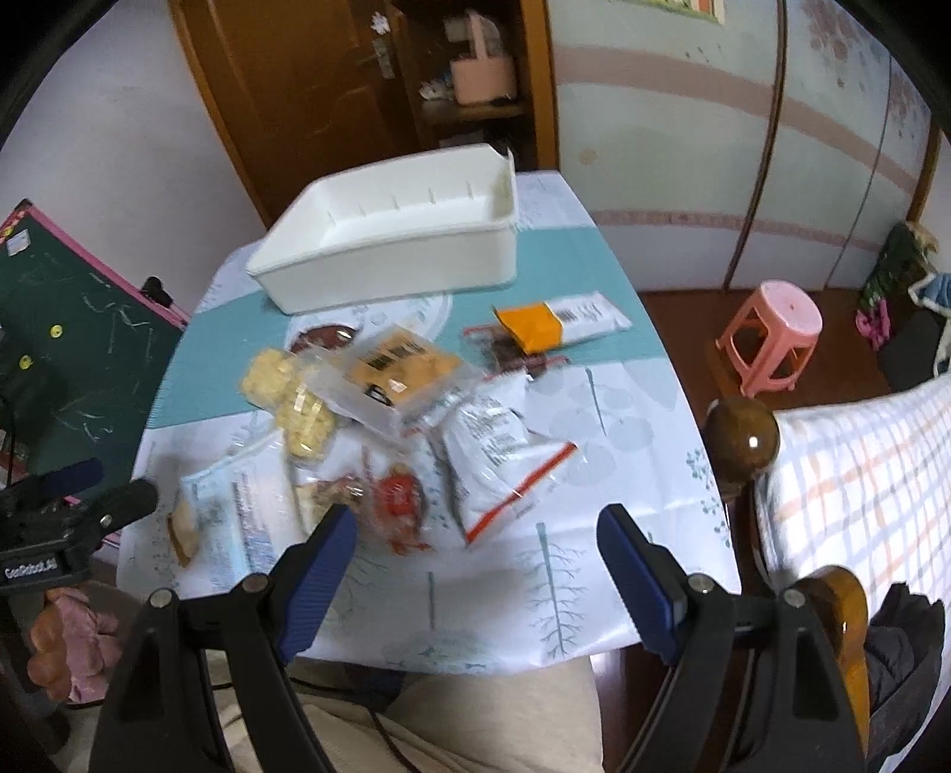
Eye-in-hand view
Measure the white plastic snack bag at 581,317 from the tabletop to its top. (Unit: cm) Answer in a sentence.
The white plastic snack bag at 581,317 stands 3.7 cm high.
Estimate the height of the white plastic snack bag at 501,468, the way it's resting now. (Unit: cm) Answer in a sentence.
As it sits, the white plastic snack bag at 501,468 is 5.9 cm tall.
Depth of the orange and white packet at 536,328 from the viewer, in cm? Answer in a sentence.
The orange and white packet at 536,328 appears at a camera distance of 28.0 cm.
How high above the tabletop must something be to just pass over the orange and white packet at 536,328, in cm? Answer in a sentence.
The top of the orange and white packet at 536,328 is 4.6 cm above the tabletop.
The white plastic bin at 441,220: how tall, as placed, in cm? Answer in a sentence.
The white plastic bin at 441,220 rises 8.8 cm from the tabletop.
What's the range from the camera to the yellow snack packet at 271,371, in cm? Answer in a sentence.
The distance between the camera and the yellow snack packet at 271,371 comes out to 32.3 cm.
